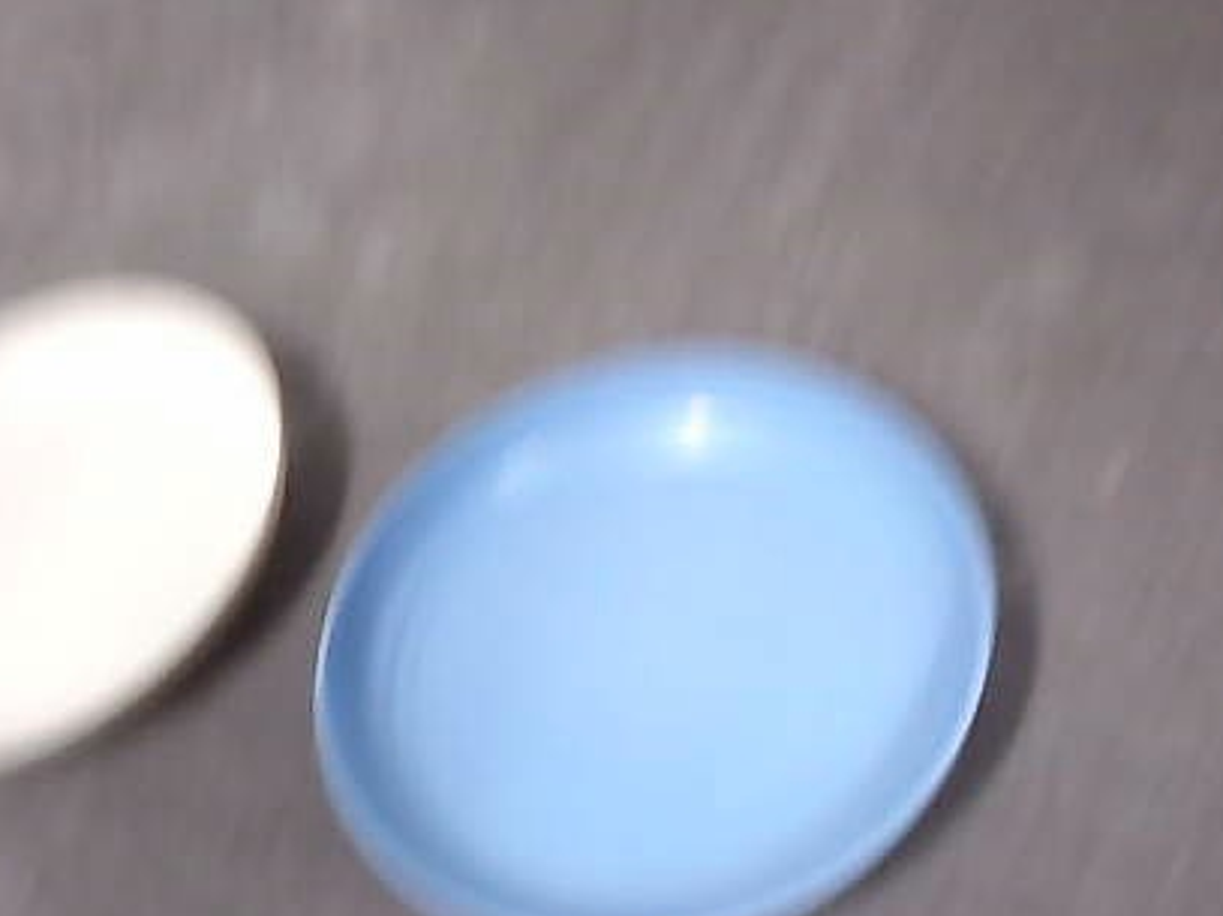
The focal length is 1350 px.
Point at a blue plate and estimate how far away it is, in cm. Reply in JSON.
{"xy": [659, 641], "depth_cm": 40.6}
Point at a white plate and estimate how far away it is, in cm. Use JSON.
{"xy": [25, 521], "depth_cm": 49.7}
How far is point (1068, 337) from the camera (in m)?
0.43
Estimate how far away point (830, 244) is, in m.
0.47
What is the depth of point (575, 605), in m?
0.42
